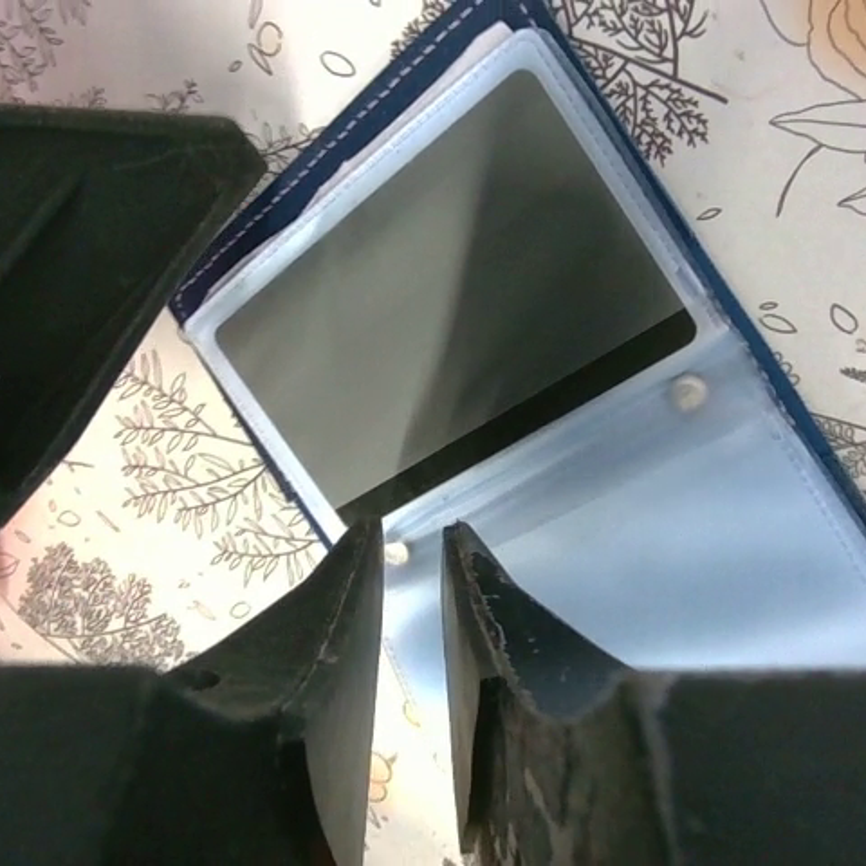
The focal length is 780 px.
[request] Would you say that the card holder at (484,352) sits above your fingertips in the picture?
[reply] Yes.
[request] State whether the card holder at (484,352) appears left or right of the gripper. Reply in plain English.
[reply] In the photo, the card holder at (484,352) is found to the right of the gripper.
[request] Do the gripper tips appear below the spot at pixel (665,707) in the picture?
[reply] No.
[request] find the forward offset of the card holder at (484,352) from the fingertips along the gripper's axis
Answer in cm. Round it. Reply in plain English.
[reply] Only counting the approach direction, the card holder at (484,352) is forward of the fingertip plane by 3cm.
